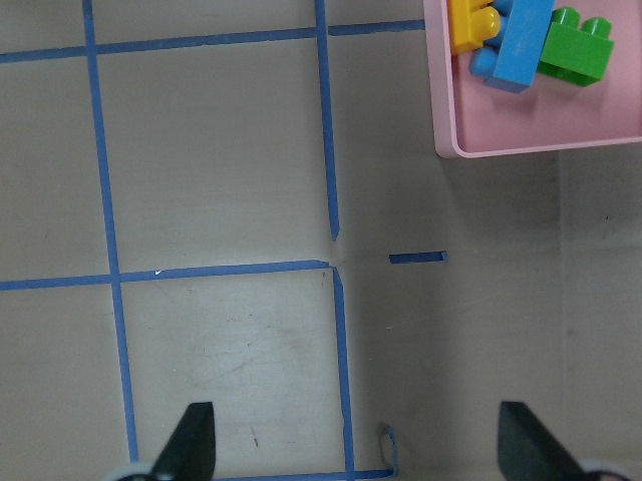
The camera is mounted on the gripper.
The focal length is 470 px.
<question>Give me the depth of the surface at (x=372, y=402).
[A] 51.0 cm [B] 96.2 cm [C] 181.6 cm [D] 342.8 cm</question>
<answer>A</answer>
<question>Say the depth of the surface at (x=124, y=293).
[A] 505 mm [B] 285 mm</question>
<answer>A</answer>
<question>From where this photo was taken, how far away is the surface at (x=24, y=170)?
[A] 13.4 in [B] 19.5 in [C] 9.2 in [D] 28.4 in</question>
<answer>B</answer>
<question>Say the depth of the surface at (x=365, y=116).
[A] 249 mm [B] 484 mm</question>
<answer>B</answer>
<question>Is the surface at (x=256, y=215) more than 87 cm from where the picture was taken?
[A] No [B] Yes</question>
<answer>A</answer>
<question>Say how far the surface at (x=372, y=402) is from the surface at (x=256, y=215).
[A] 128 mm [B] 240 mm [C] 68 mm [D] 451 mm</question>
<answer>B</answer>
